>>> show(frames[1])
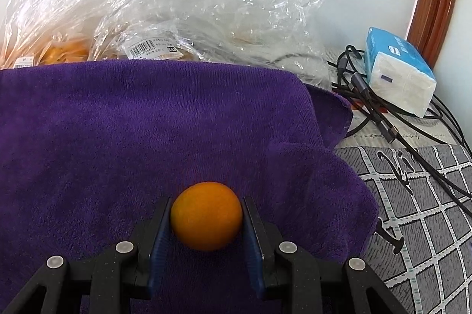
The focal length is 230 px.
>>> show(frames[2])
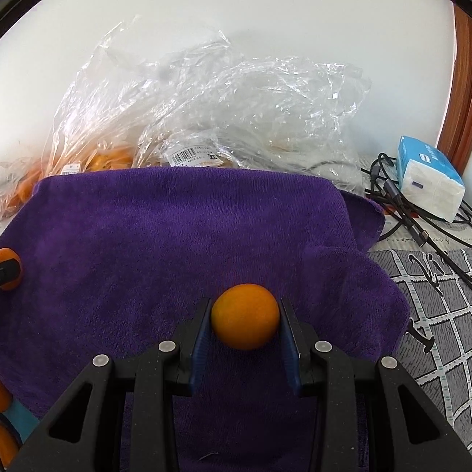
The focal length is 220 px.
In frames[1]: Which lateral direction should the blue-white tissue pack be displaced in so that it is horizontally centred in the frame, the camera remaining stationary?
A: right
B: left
B
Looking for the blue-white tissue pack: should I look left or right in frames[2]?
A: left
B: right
B
